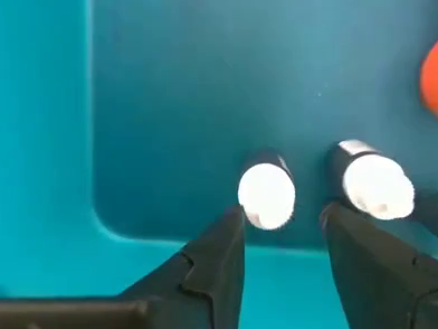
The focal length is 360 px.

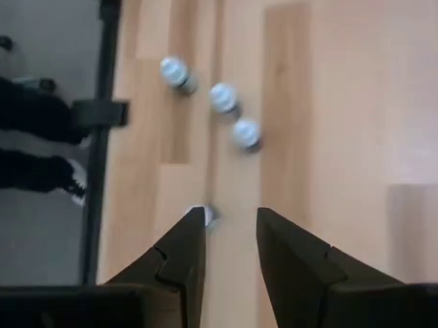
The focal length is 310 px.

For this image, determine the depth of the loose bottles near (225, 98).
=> It's roughly 22.2cm from the lens.
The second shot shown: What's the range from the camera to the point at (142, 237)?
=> Close to 26.5cm.
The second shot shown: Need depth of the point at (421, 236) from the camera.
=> I'd estimate 21.6cm.
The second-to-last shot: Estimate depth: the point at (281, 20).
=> Roughly 13.1cm from the viewpoint.
